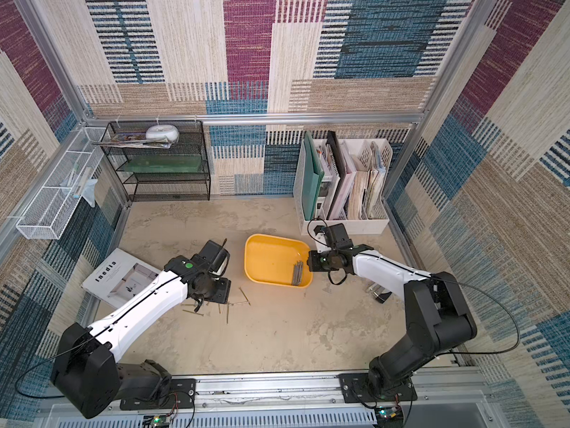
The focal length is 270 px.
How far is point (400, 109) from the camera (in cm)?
95.6
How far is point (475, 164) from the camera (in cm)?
76.9
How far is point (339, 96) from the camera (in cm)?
92.1
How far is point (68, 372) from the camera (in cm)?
43.2
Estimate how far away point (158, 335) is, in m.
0.854
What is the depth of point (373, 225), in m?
1.056
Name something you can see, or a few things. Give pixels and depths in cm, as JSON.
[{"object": "green folder", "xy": [313, 172], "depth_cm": 86.8}, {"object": "white round object on shelf", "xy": [170, 133], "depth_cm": 89.7}, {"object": "black wire mesh shelf", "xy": [153, 160], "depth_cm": 107.2}]
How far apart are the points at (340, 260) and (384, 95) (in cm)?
61.7
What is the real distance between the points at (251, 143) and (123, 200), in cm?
63.6
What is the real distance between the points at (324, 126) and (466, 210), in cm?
52.9
